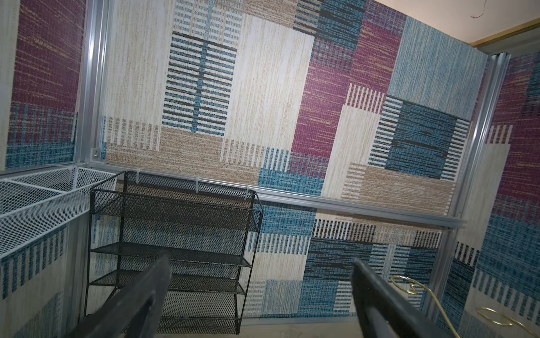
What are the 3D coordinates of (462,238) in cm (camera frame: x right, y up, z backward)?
(75.9, -26.1, -71.2)

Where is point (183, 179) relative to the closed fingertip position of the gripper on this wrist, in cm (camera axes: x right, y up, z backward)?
(-19.5, 1.6, -38.0)

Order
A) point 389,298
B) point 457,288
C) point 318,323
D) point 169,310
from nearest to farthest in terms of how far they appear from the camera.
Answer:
1. point 389,298
2. point 169,310
3. point 318,323
4. point 457,288

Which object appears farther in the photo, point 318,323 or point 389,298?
point 318,323

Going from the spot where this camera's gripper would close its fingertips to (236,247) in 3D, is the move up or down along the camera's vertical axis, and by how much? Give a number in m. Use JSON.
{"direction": "down", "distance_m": 0.175}

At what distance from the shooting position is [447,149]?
0.69m

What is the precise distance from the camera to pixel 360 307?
0.286 feet

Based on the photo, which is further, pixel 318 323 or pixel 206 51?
pixel 318 323

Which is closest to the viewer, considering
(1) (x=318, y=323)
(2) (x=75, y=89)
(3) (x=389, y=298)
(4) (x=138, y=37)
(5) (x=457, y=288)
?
(3) (x=389, y=298)

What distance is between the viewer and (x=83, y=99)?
41.8 cm

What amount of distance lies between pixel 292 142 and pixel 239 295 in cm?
46.7

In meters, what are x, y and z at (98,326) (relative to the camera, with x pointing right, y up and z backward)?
(-0.051, -0.047, -0.059)

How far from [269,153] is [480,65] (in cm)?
81.8

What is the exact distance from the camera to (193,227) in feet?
1.76

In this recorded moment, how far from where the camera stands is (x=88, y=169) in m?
0.41

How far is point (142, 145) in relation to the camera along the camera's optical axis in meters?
0.48

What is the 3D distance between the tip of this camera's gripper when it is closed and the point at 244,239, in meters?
0.47

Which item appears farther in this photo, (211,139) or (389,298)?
(211,139)

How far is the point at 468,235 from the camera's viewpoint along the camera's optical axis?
0.70 meters

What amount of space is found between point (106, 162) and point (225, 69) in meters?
0.36

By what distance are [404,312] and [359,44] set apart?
661 millimetres

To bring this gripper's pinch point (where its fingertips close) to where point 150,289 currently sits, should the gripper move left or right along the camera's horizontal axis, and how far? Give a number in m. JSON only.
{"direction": "left", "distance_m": 0.048}

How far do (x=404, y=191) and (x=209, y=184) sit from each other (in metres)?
0.68

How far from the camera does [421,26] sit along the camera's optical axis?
1.932 ft

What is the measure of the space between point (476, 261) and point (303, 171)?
0.70m

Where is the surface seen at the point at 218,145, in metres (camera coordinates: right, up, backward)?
(-0.117, 0.048, -0.517)

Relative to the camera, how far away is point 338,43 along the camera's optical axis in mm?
537
